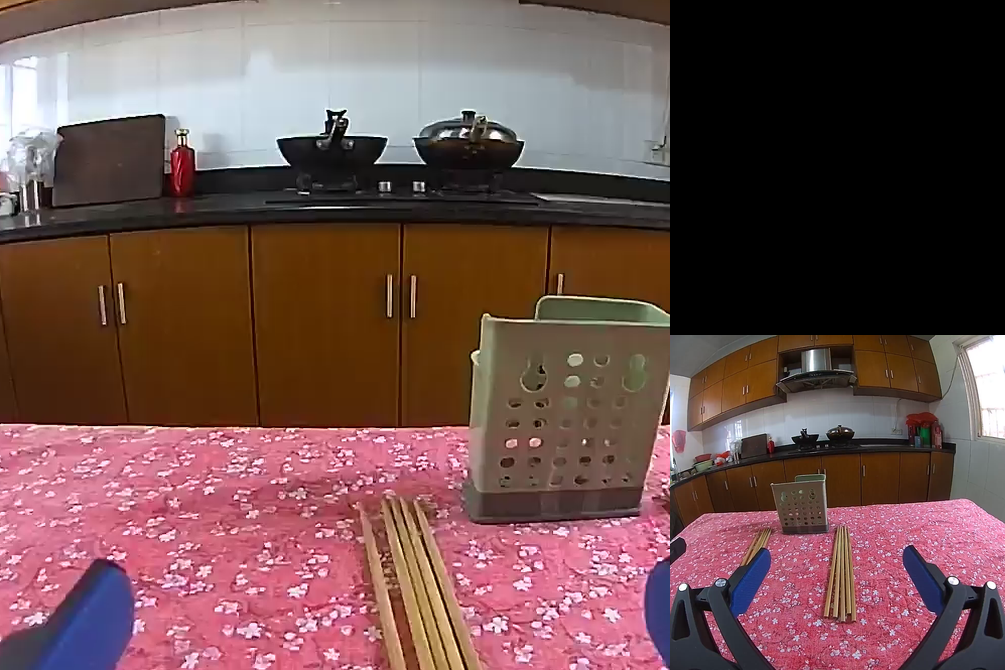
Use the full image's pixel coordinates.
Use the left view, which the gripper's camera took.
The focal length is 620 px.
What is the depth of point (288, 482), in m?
0.452
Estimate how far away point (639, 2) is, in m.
1.605
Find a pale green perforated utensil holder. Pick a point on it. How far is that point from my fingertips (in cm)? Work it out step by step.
Where the fingertips would meet: at (391, 556), depth ≈ 13.1 cm
Pale green perforated utensil holder: at (563, 423), depth ≈ 39.3 cm
Ahead = object depth - fingertip depth = 39.3 - 13.1 = 26.2 cm
Right of the fingertips ≈ 11.1 cm
Down from the fingertips ≈ -1.6 cm
Straight-line distance = √(ahead² + right² + down²) = √(26.2² + 11.1² + (-1.6)²) = 28.5 cm
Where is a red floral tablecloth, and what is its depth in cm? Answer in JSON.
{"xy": [95, 504], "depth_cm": 40.6}
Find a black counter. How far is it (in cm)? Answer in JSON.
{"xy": [498, 206], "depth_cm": 151.5}
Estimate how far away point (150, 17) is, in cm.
175.1
